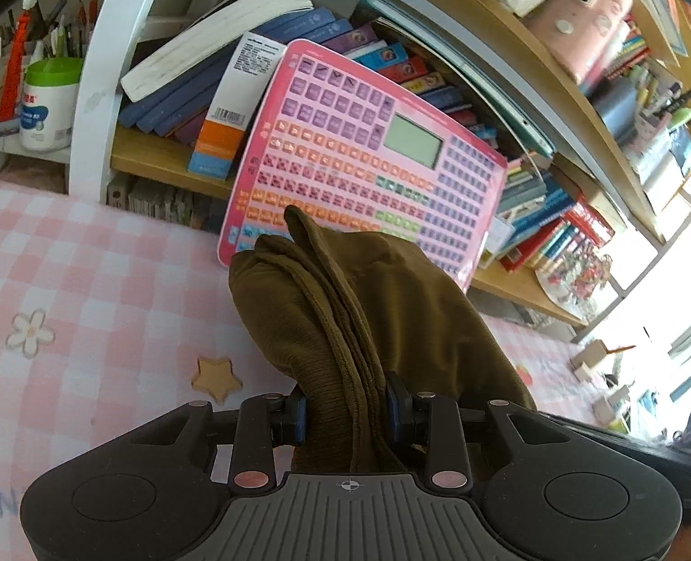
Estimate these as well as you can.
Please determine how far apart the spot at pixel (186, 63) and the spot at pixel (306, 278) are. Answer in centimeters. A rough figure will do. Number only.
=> 20
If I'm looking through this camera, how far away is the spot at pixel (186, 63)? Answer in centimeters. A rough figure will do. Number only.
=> 20
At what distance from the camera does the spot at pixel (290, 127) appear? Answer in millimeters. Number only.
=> 265
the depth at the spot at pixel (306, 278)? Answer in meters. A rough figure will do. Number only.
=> 0.14
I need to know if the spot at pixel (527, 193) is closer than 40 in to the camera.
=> yes
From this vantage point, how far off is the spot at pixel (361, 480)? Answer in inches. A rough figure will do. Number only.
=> 2
